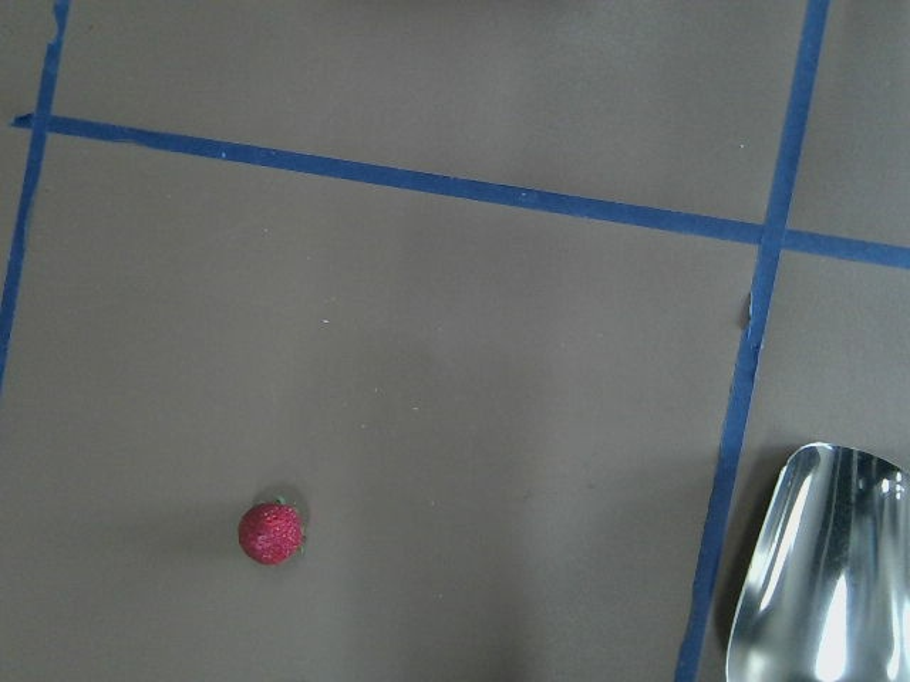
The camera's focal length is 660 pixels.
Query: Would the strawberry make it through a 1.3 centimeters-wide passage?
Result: No.
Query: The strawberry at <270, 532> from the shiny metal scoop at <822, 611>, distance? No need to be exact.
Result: 26 centimeters.
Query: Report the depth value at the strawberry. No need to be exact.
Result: 33 centimeters.
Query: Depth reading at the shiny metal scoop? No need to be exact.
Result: 30 centimeters.
